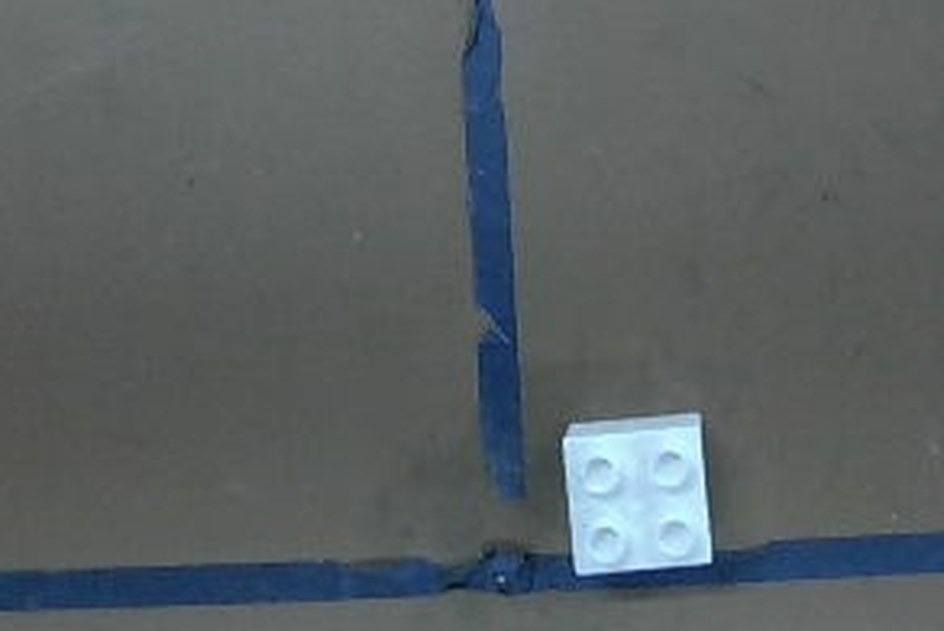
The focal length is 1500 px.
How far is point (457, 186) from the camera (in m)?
0.364
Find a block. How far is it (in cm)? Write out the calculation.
Pixel: (635, 474)
Edge pixels: (630, 418), (644, 570)
Apparent size = √((644 - 630)² + (570 - 418)²) = 153 px
True size ≈ 3.5 cm
Distance = focal length · true size / apparent size = 1500 · 3.5 / 153 = 34.3 cm
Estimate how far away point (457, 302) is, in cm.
36.5
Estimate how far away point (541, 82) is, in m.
0.363
